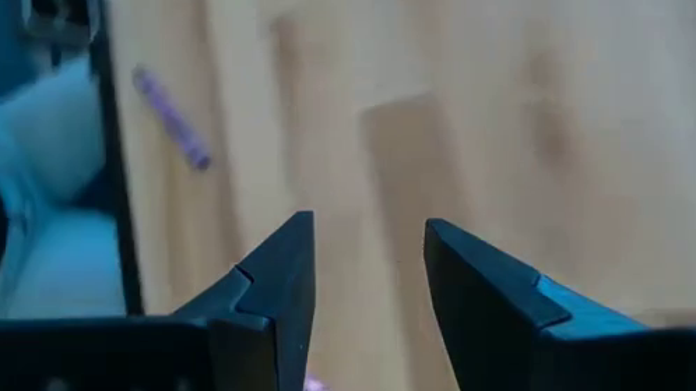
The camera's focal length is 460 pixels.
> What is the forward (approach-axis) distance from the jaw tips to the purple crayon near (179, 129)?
Around 18.1 centimetres forward.
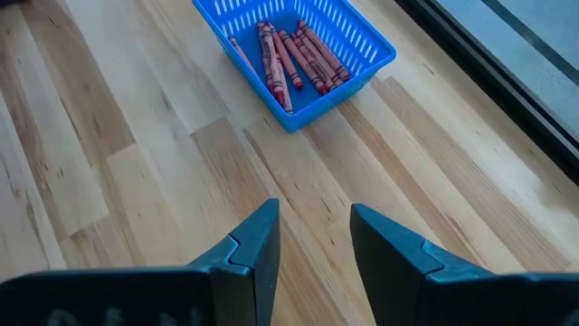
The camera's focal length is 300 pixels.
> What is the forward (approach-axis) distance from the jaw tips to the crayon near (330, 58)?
Around 21.7 centimetres forward.
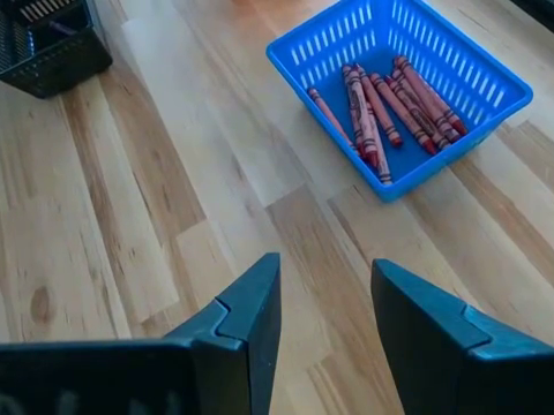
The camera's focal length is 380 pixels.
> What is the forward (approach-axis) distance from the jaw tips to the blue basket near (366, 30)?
Around 24.5 centimetres forward.
